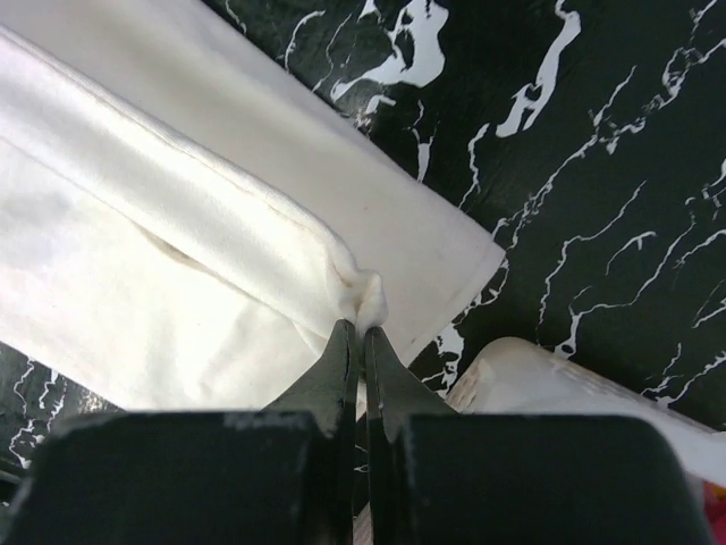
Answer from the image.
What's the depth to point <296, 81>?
19.0 centimeters.
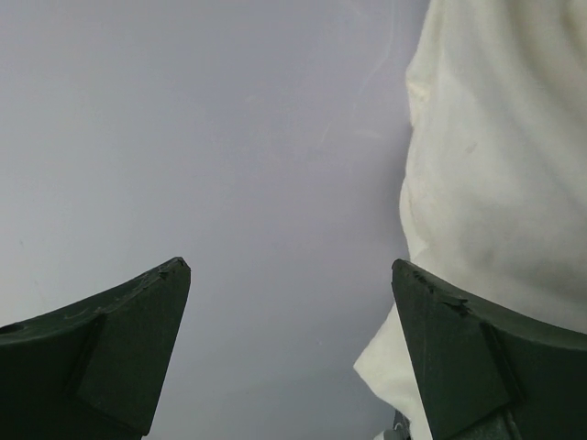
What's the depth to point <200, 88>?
21.9 centimeters.
